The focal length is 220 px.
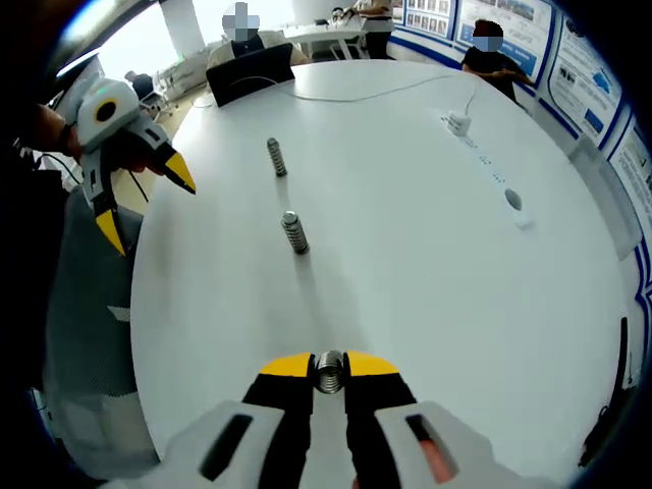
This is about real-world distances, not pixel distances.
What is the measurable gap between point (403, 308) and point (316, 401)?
0.388 ft

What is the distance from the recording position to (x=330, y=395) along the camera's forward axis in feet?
0.520

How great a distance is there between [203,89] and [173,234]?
4346 millimetres

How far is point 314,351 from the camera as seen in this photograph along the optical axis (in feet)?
0.580

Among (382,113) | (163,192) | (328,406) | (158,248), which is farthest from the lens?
(382,113)

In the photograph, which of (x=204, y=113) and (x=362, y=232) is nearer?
(x=362, y=232)

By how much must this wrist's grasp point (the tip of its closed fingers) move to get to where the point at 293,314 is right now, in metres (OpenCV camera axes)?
(-0.038, -0.004, 0.067)

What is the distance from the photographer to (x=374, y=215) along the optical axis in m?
0.232

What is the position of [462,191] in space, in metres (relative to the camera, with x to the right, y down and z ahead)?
(0.180, -0.084, 0.244)

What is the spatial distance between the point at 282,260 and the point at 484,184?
30.2 centimetres

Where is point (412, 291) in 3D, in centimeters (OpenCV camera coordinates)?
(7.9, 3.8, 19.4)

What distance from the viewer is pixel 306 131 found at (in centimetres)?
31.0

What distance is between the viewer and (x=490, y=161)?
0.892ft

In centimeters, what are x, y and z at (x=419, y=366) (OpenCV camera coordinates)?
(8.1, 10.3, 16.4)

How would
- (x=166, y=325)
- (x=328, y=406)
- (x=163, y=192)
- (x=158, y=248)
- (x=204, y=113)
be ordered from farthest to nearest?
(x=204, y=113)
(x=163, y=192)
(x=158, y=248)
(x=166, y=325)
(x=328, y=406)

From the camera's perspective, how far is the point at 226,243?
229 millimetres

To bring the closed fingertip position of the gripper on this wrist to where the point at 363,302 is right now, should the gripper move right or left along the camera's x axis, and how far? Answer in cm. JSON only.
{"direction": "right", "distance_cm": 2.7}

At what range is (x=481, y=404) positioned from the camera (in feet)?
0.443

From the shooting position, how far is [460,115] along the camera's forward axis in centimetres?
26.8

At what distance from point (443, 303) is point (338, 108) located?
1.220ft

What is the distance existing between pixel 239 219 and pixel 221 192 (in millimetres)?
67

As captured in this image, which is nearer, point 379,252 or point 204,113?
point 379,252

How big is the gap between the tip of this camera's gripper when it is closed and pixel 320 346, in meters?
0.059

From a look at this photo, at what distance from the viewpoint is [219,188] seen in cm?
26.9

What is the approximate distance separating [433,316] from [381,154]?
0.731 ft

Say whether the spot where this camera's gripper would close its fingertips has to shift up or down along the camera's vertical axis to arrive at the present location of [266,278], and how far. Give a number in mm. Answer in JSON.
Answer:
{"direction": "up", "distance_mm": 36}
